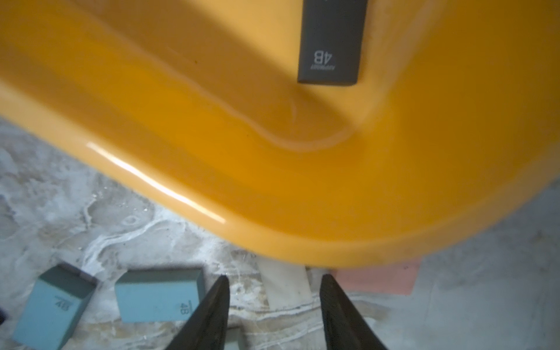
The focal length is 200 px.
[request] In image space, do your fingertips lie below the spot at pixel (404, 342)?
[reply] No.
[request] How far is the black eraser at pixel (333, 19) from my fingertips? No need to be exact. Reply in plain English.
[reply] Around 111 mm, I'd say.
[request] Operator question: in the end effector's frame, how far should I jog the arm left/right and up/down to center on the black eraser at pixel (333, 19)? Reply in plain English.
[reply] Shift 22 mm to the right and 104 mm up.
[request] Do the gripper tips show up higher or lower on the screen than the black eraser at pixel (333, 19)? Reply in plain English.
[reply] The gripper tips are lower in the image.
